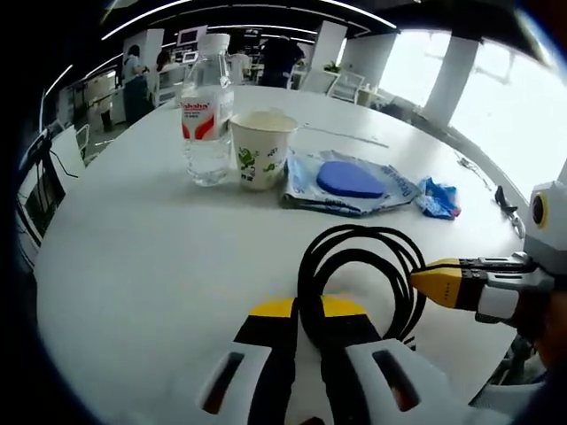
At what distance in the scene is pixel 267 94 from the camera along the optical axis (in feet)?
2.077

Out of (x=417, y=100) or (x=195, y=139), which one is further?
(x=417, y=100)

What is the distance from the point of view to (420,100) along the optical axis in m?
2.270

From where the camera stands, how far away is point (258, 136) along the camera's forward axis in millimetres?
167

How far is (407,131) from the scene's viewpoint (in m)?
0.744

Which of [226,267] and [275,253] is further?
[275,253]

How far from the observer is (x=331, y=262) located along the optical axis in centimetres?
13.5

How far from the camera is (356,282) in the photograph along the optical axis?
0.166 meters

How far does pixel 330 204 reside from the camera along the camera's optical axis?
223 millimetres

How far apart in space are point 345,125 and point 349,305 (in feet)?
1.724

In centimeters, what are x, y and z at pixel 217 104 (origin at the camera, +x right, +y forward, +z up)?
(-8.1, 14.4, 11.1)

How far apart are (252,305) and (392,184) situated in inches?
10.74

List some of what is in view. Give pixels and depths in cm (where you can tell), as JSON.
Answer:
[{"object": "white table", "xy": [151, 239], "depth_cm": 14.6}, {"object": "black cable coil", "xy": [359, 274]}]

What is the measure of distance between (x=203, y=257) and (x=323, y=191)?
162mm

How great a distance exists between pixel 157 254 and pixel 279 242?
0.125 metres

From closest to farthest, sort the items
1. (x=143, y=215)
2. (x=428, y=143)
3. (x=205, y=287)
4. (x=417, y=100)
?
1. (x=205, y=287)
2. (x=143, y=215)
3. (x=428, y=143)
4. (x=417, y=100)

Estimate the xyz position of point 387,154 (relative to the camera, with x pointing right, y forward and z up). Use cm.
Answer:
(21.7, 41.2, 15.8)

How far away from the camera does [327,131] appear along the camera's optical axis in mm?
419
